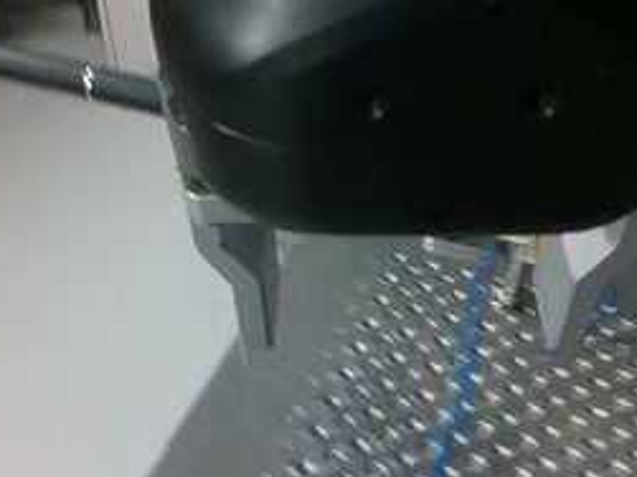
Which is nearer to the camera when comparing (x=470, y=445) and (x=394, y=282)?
(x=470, y=445)

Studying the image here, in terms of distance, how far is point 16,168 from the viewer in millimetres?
1732

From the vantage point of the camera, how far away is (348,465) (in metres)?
0.338

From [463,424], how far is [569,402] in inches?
2.24

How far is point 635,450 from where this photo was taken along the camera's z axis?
1.139ft

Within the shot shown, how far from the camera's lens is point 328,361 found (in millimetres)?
390

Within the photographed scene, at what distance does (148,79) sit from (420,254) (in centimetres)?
33.6

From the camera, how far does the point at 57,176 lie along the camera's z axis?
1710 mm

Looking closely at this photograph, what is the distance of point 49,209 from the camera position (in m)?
1.603

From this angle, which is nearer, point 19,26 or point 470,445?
point 470,445

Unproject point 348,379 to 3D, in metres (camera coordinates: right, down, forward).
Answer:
(0.015, 0.071, 0.384)

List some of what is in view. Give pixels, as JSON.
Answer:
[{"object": "blue cable", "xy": [455, 397]}]

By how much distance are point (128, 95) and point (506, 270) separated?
0.385m

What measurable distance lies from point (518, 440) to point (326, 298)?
5.22 inches

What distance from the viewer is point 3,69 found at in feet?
2.339

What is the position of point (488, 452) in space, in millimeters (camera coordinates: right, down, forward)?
(78, 98, 345)

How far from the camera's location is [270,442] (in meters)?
0.348

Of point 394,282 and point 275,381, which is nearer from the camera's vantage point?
point 275,381
